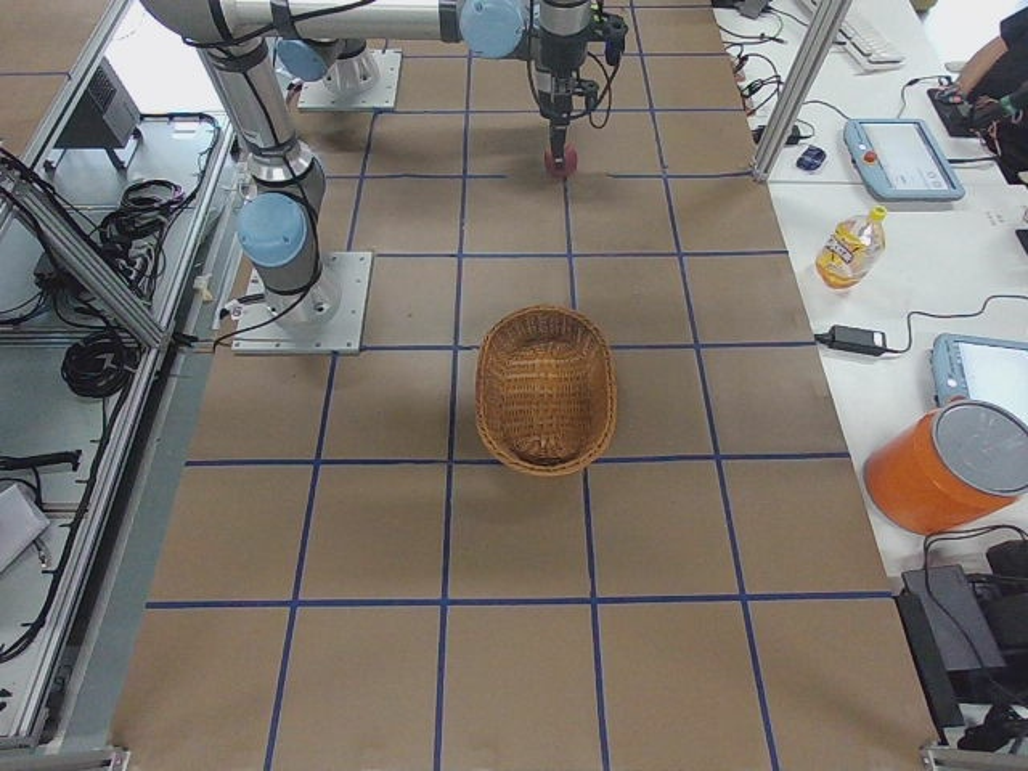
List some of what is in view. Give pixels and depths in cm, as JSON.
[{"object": "woven wicker basket", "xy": [546, 395], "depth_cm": 110.6}, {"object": "black power adapter", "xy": [864, 341], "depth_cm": 125.4}, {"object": "white keyboard", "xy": [872, 57], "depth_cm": 171.3}, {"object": "dark blue small pouch", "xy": [810, 161], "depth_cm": 152.2}, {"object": "yellow juice bottle", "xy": [856, 243], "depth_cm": 125.7}, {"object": "orange bucket with grey lid", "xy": [946, 468], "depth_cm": 92.0}]
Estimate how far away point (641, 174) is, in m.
1.424
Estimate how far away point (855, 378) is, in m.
1.231
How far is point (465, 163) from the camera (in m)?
1.448
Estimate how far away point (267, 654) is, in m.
0.910
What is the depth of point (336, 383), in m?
1.148
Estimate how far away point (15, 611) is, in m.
1.559
